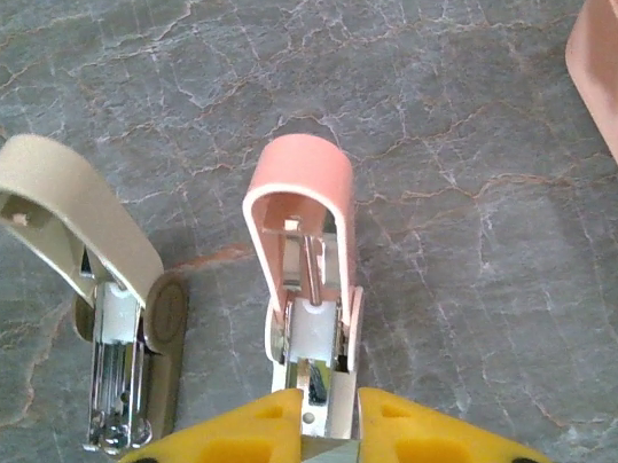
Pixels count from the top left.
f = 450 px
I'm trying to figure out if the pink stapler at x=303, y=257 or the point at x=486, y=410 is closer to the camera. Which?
pink stapler at x=303, y=257
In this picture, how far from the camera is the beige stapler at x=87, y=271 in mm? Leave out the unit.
136
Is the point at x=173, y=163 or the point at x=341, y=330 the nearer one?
point at x=341, y=330
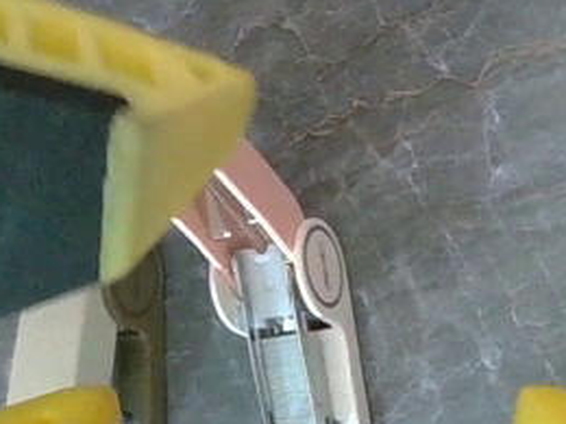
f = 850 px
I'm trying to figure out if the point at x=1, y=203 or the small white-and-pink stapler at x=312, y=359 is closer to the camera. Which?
point at x=1, y=203
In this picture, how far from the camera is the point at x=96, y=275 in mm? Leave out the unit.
137
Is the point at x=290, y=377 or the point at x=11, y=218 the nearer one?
point at x=11, y=218
